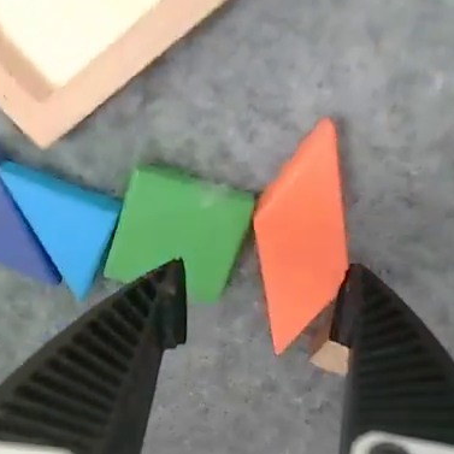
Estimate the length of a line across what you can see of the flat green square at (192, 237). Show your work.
Actual size ≈ 3.6 cm
Edges: (119, 217), (241, 251)
Apparent size = sqrt((241 - 119)^2 + (251 - 217)^2) = 127 px
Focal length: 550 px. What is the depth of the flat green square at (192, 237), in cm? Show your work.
Depth = focal length * actual size / apparent size = 550 * 3.6 / 127 = 15.6 cm
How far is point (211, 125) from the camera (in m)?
0.153
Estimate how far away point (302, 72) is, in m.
0.147
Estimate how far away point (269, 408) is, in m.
0.199
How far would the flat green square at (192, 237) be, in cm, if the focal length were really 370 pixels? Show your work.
Depth = focal length * actual size / apparent size = 370 * 3.6 / 127 = 10.5 cm
